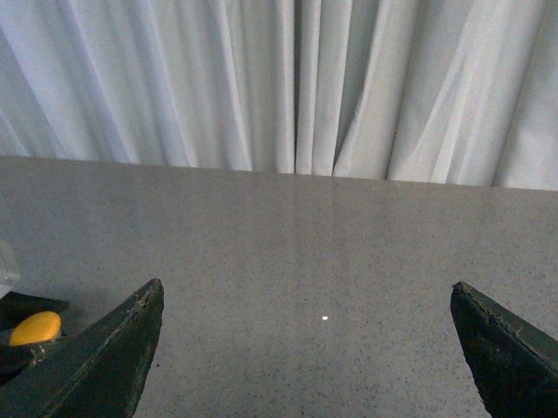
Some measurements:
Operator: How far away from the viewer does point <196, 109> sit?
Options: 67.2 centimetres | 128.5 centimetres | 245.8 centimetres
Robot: 67.2 centimetres
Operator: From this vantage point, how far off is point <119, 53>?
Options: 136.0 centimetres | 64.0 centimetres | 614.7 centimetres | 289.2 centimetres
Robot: 64.0 centimetres
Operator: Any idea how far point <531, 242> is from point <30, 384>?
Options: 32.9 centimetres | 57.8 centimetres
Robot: 57.8 centimetres
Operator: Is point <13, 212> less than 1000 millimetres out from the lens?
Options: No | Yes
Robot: Yes
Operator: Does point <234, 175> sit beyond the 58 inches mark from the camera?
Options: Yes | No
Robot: No
